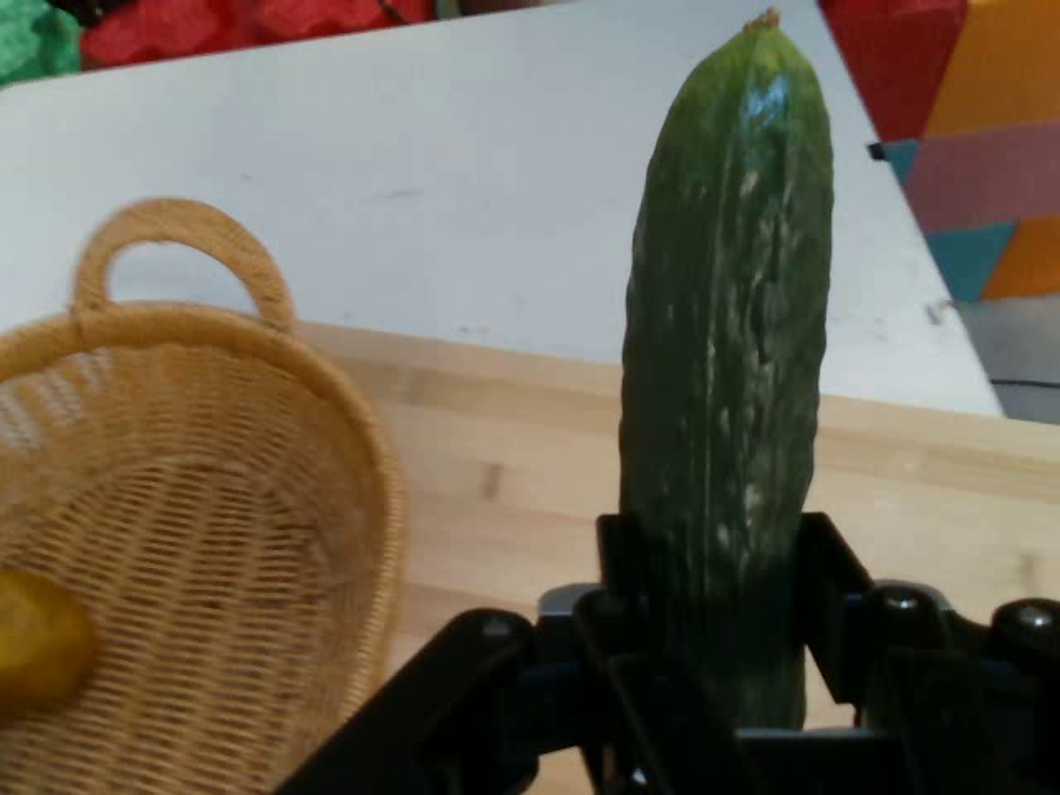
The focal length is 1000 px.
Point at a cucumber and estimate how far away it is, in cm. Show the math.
Location: (726, 297)
Opposite edges: (622, 361), (819, 372)
Apparent size = sqrt((819 - 622)**2 + (372 - 361)**2) = 197 px
Physical size ~ 3.2 cm
Distance = focal length * physical size / apparent size = 1000 * 3.2 / 197 = 16.2 cm
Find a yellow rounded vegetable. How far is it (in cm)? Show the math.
Location: (45, 630)
Opposite edges: (48, 580), (48, 704)
Apparent size = 704 - 580 = 124 px
Physical size ~ 5.1 cm
Distance = focal length * physical size / apparent size = 1000 * 5.1 / 124 = 41.1 cm
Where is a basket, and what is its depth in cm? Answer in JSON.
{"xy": [201, 479], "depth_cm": 49.7}
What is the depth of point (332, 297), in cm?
59.7
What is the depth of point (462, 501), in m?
0.504
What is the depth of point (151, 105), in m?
0.714
